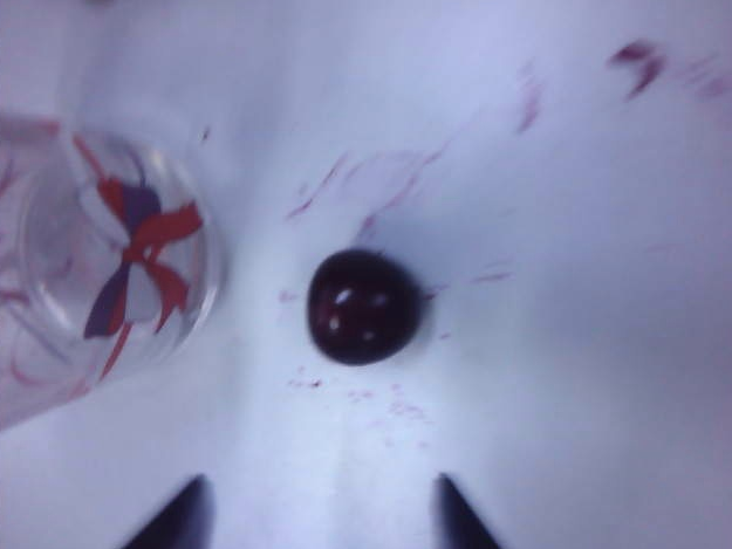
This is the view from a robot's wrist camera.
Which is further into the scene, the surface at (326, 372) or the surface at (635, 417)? Of the surface at (326, 372) and the surface at (635, 417), the more remote from the camera is the surface at (326, 372).
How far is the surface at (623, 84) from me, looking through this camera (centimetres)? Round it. The camera is separated from the surface at (623, 84) by 12 centimetres.
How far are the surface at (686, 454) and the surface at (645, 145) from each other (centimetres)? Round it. The surface at (686, 454) and the surface at (645, 145) sit about 7 centimetres from each other.
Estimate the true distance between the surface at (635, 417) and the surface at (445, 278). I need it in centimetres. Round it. Between the surface at (635, 417) and the surface at (445, 278), the distance is 6 centimetres.
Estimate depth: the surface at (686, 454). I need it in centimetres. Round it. In camera coordinates, the surface at (686, 454) has a depth of 13 centimetres.
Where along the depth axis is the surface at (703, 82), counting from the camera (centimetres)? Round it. The camera's distance to the surface at (703, 82) comes out to 12 centimetres.
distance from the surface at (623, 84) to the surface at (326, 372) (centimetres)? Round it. The real-world distance between the surface at (623, 84) and the surface at (326, 372) is approximately 11 centimetres.
